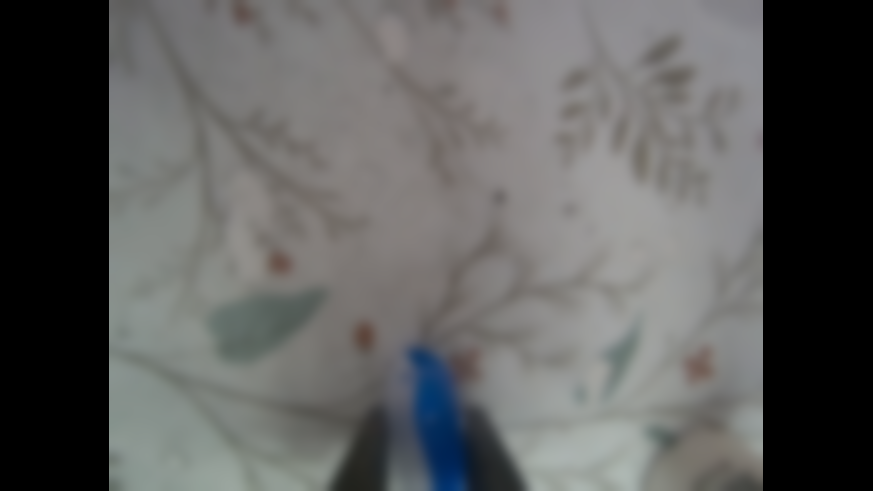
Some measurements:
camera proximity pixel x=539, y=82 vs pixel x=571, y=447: Pixel x=539, y=82
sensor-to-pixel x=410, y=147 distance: 8.2cm
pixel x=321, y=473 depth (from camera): 9.4cm
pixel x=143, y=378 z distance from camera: 8.1cm
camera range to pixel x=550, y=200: 9.0cm
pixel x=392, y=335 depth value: 8.9cm
